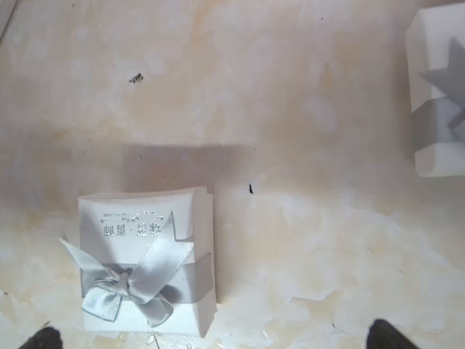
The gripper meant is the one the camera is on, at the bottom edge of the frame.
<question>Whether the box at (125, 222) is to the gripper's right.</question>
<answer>no</answer>
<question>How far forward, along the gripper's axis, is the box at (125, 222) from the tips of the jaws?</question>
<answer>8.4 cm</answer>
